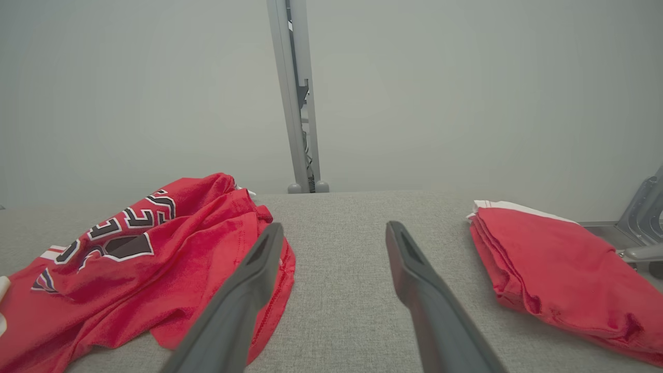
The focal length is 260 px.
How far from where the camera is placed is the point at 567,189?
2.325 ft

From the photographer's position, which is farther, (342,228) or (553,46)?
(553,46)

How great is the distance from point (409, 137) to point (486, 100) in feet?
0.615

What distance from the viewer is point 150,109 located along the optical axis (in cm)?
60.9

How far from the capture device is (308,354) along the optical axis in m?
0.191

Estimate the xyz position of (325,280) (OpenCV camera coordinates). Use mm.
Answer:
(-5, 71, 250)

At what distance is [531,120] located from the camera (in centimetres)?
60.9

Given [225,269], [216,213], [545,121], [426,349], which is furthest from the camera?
[545,121]

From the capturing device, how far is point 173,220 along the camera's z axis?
0.880 ft

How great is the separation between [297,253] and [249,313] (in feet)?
0.704

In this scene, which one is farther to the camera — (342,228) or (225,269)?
(342,228)

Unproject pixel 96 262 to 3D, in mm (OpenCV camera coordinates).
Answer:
(-197, 47, 210)

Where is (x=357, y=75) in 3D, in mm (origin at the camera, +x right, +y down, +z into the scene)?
(62, -297, 573)

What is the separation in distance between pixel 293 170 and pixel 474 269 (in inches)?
21.06

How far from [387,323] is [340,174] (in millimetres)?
540

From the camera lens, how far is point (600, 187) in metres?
0.700

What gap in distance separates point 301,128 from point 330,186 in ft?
0.589

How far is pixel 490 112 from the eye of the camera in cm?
60.4

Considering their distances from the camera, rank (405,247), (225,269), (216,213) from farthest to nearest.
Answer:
(216,213) > (225,269) > (405,247)

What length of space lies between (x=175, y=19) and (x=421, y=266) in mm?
688

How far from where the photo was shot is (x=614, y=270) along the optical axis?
0.766 ft

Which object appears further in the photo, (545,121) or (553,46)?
(545,121)

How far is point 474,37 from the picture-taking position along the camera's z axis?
1.712 ft
